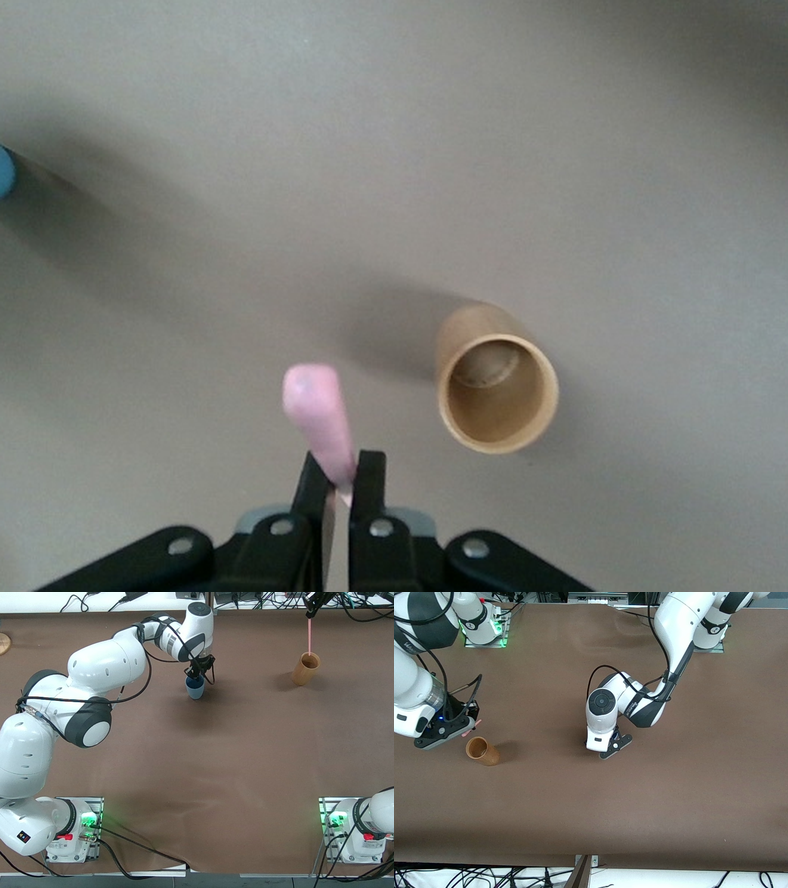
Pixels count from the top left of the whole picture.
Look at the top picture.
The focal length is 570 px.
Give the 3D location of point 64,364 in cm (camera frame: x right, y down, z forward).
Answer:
(-31.3, 6.4, 53.7)

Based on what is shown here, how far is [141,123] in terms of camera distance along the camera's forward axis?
1.624 ft

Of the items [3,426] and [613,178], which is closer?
[613,178]

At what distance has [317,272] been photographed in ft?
1.674

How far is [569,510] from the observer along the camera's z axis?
0.536 meters

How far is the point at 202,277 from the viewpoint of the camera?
1.693 ft

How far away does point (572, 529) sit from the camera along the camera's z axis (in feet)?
1.769

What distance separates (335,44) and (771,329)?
0.450m

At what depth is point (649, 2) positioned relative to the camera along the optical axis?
45.8cm

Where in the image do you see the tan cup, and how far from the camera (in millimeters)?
(497, 379), 502 millimeters

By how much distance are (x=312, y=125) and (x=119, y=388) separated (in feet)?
1.005

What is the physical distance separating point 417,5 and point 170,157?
250 millimetres

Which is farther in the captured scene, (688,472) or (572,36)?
(688,472)

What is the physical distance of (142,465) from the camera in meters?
0.551

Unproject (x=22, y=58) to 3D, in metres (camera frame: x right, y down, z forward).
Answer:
(-0.328, -0.210, 0.490)

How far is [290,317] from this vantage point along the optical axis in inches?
20.41

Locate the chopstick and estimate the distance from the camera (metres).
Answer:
(319,416), 0.099 metres

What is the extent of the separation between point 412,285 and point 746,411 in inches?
12.56
